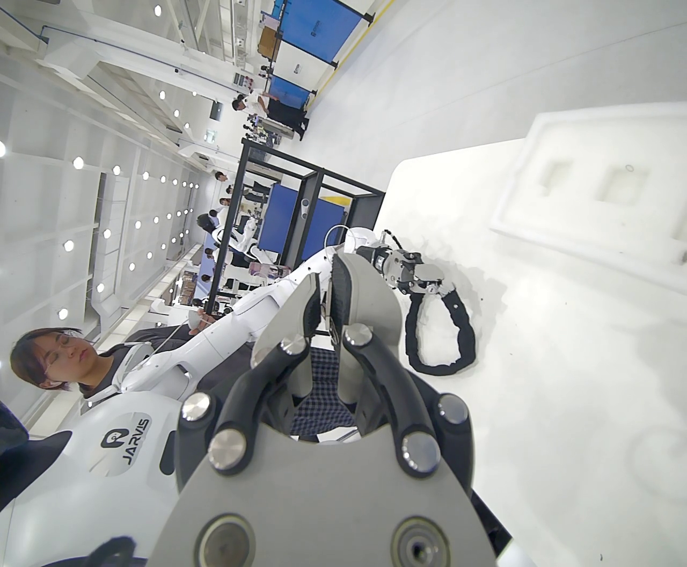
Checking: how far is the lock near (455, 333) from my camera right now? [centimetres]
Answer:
51.5 cm.
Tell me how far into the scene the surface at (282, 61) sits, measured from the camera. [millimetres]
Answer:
5175 mm.
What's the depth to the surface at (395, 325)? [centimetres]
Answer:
10.2 cm.
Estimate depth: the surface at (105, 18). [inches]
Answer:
131.8 in.
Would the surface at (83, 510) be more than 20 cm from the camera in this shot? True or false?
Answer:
True.
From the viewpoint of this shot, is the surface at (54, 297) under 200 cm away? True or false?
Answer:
False.
